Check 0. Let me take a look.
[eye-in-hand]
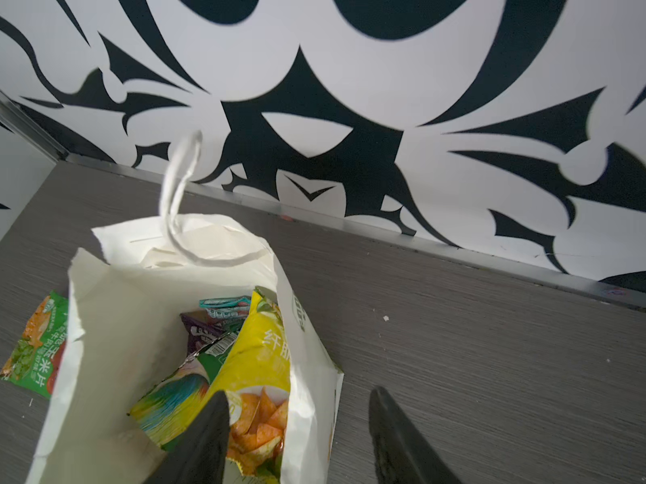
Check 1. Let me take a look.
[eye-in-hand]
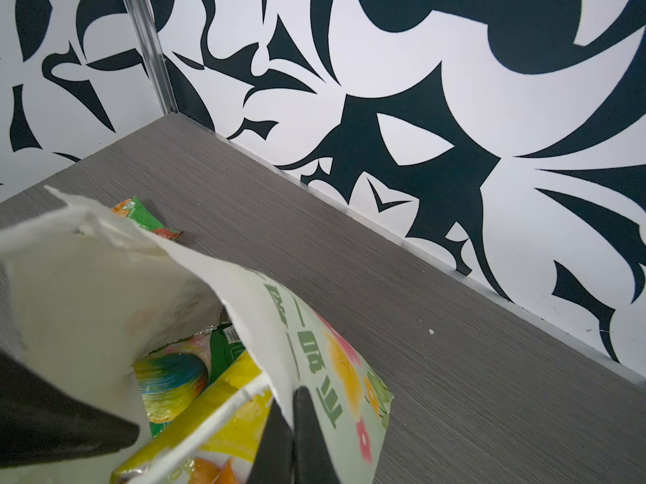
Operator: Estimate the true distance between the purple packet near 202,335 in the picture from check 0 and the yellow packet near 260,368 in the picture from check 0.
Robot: 6 inches
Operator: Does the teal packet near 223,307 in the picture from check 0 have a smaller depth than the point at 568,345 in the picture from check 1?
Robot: Yes
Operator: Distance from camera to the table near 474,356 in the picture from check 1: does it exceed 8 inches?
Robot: Yes
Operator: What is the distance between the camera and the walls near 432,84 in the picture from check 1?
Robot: 14 inches
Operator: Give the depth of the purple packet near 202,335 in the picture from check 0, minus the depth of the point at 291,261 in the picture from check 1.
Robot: -5 inches
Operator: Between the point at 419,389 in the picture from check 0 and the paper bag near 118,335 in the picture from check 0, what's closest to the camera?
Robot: The paper bag near 118,335 in the picture from check 0
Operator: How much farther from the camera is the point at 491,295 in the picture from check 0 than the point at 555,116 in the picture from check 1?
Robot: 4 inches
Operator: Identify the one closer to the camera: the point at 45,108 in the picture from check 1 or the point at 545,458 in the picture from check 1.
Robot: The point at 545,458 in the picture from check 1
